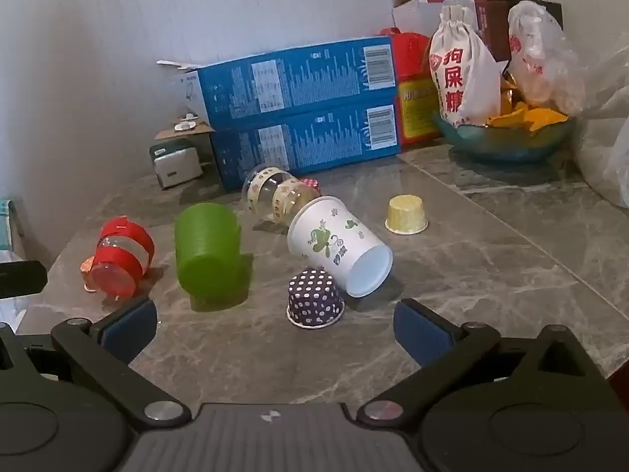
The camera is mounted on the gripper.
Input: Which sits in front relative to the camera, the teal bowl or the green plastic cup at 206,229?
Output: green plastic cup
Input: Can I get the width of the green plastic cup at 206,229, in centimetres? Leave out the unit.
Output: 6.2
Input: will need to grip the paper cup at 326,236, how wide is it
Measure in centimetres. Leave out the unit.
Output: 5.1
